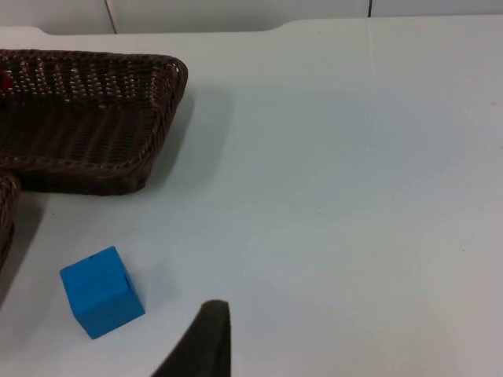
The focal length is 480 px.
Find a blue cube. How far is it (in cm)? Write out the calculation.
Pixel: (100, 291)
Endpoints: (84, 258), (116, 327)
Apparent size = sqrt((116 - 84)^2 + (327 - 258)^2) = 76 px
True size ≈ 6.6 cm
Distance = focal length * true size / apparent size = 480 * 6.6 / 76 = 41.7 cm
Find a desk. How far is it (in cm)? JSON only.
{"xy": [354, 157], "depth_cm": 53.2}
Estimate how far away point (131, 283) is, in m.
0.419
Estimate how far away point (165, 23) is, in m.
0.745
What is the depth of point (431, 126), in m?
0.553
